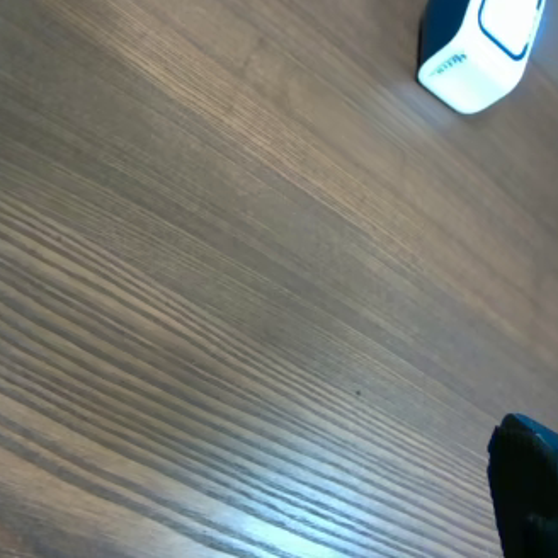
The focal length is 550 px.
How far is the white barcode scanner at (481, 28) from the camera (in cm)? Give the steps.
Actual span: about 10.4 cm
Opposite edges: (425, 10), (532, 45)
Apparent span = sqrt((532 - 425)^2 + (45 - 10)^2) = 113 px
Distance from the camera = focal length * actual span / apparent span = 550 * 10.4 / 113 = 50.6 cm
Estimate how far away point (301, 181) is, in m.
0.407
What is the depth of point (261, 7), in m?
0.433
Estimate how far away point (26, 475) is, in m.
0.260
